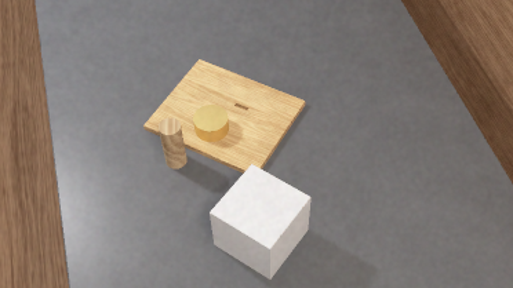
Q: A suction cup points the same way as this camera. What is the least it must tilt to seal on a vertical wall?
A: about 52°
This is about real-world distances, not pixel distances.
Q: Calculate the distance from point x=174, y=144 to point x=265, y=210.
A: about 6.9 inches
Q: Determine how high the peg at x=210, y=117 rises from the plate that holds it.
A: about 1.0 inches
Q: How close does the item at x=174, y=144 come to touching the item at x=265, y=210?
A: about 4.5 inches
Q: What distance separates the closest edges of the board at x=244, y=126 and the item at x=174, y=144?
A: about 0.4 inches
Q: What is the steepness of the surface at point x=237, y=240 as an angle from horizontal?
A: about 90°
